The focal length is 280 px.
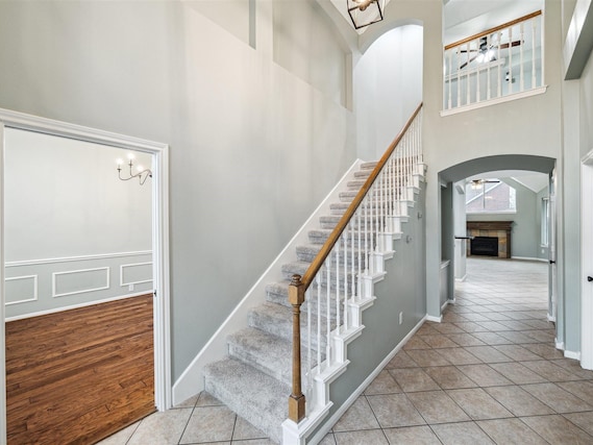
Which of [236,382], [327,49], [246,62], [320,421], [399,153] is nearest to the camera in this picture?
[320,421]

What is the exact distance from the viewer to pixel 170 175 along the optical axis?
231 centimetres

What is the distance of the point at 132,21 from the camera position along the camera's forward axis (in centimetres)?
208

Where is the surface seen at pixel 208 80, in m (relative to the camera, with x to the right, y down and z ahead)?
(-0.81, -1.31, 2.61)

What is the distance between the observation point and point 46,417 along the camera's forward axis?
213cm

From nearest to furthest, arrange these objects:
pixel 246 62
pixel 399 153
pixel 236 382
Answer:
pixel 236 382, pixel 246 62, pixel 399 153

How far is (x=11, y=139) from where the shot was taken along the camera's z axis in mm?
4123

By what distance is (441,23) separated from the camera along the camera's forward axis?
3971 millimetres

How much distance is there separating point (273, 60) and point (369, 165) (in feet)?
7.31

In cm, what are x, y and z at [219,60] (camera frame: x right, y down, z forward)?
(-73, -154, 269)

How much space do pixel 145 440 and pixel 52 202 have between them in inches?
164

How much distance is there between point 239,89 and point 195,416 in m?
2.95

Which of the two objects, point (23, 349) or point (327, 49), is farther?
point (327, 49)

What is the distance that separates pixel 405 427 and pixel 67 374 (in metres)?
3.05

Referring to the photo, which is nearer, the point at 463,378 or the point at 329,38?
the point at 463,378

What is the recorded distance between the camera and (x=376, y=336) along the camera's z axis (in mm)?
2725

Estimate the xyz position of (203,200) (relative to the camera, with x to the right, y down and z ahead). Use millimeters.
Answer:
(-838, -199, 2561)

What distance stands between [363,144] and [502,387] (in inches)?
163

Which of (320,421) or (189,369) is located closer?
(320,421)

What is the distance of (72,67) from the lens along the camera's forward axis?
1.80 m

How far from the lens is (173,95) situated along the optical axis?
2.34 m

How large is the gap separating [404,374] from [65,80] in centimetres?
358

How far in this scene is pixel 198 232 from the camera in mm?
2520
